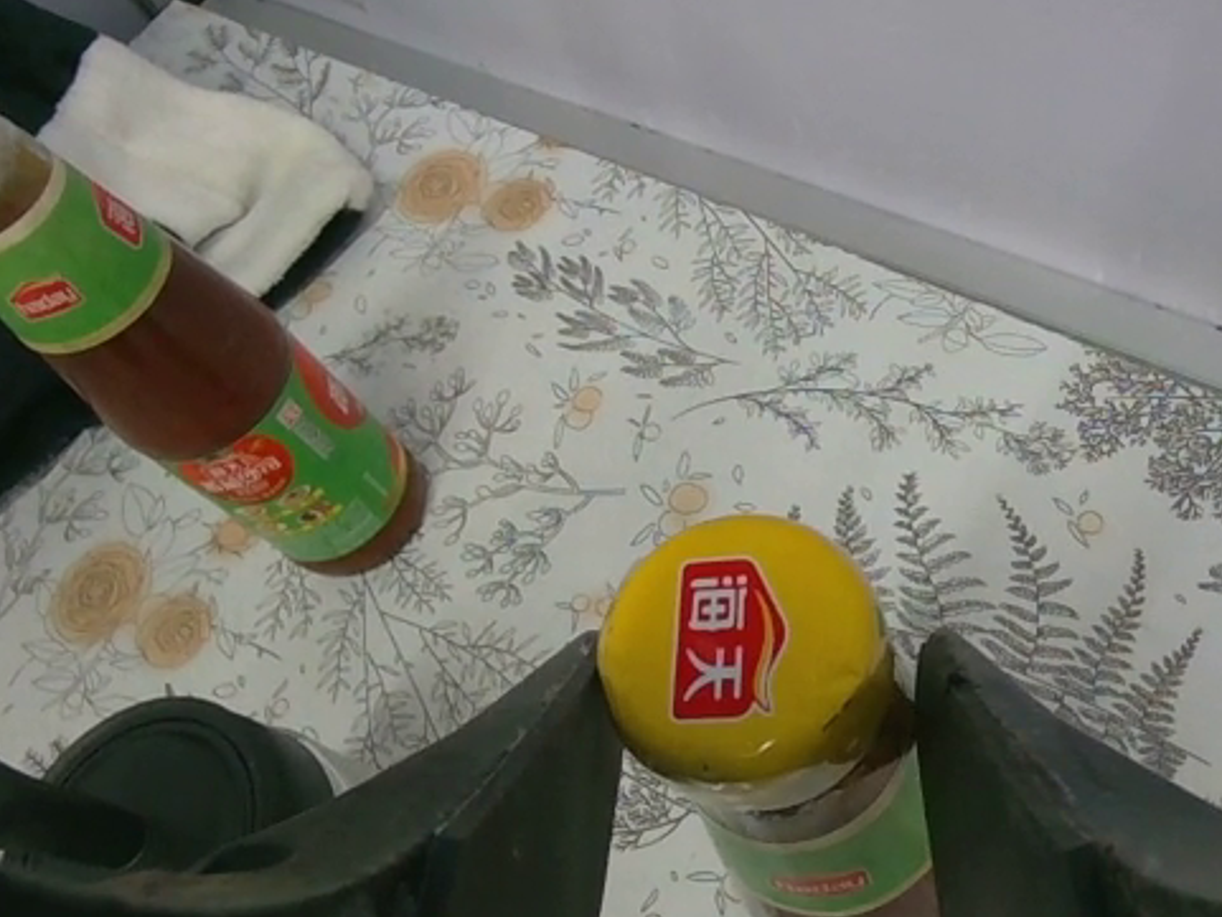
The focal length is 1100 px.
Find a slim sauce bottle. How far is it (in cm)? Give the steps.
Pixel: (153, 334)
Endpoints: (57, 371), (172, 239)
Size in the image = sqrt((172 - 57)**2 + (371 - 239)**2) = 175 px
True size ~ 4.2 cm
Distance from the camera = focal length * true size / size in the image = 1100 * 4.2 / 175 = 26.4 cm
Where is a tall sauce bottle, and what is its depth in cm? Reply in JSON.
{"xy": [743, 643], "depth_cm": 12.4}
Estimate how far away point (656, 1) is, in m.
0.382
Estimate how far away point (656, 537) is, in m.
0.352
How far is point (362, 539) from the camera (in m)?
0.352
